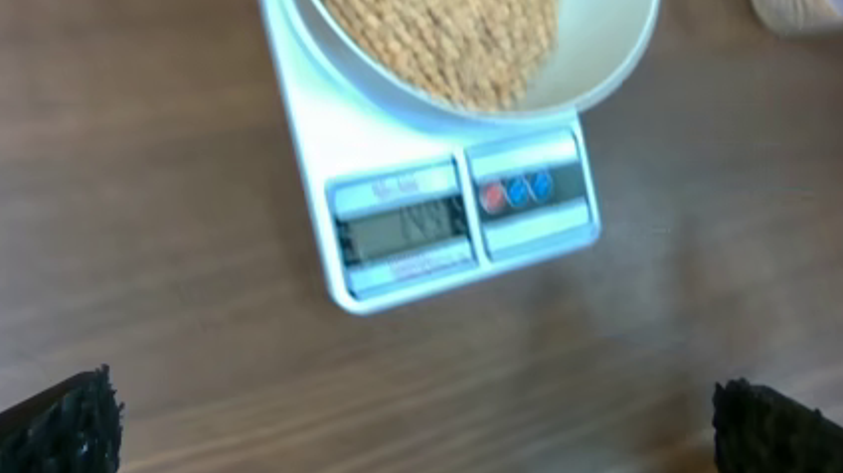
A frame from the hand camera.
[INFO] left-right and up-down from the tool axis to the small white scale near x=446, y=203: 0.006 meters right, then 0.075 meters down
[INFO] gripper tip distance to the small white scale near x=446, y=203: 0.222 meters
